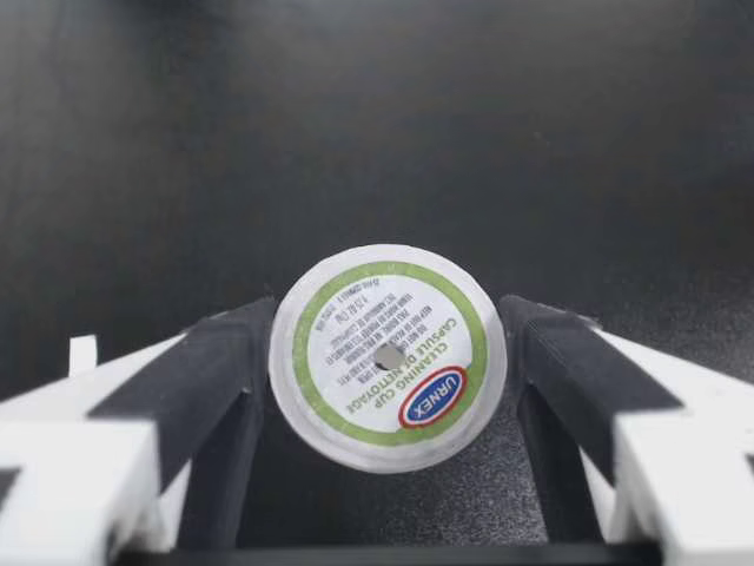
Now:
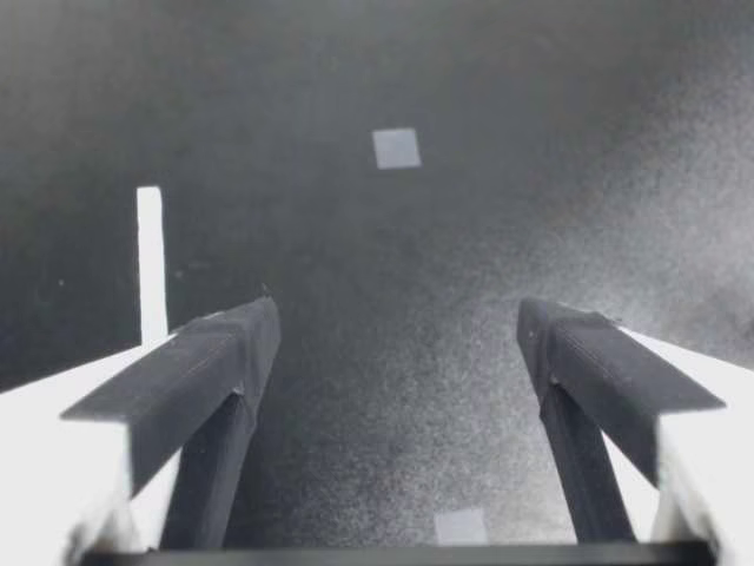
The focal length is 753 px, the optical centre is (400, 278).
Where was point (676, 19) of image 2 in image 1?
[679, 100]
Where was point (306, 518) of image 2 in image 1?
out of view
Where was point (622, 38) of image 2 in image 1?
[619, 124]
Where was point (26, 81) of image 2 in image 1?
out of view
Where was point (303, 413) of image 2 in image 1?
out of view
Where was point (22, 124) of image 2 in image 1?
out of view
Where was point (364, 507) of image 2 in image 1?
out of view
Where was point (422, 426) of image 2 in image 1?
out of view
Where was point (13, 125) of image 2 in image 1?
out of view
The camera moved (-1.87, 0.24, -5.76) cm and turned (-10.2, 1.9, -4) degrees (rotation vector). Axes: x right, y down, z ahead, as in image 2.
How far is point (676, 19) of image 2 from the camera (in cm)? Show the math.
In image 1: (679, 100)
Lens distortion: small
Corrected for the turn = (679, 100) rotated by (10.2, -1.9, 4) degrees = (683, -25)
Shift in y = -25 − 19 = -44 px
Pixels from centre = -25 − 278 = -303 px
Depth = (focal length × move down − pixels from centre × move ahead) / shift = (753 × 0.24 − (-303) × (-5.76)) / (-44) = (180.72 − 1745.28) / (-44) = -1564.56 / (-44) = 35.6 cm
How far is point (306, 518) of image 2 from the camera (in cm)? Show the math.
In image 1: out of view, so can't triangulate
Depth by eye ≈ 27.4 cm
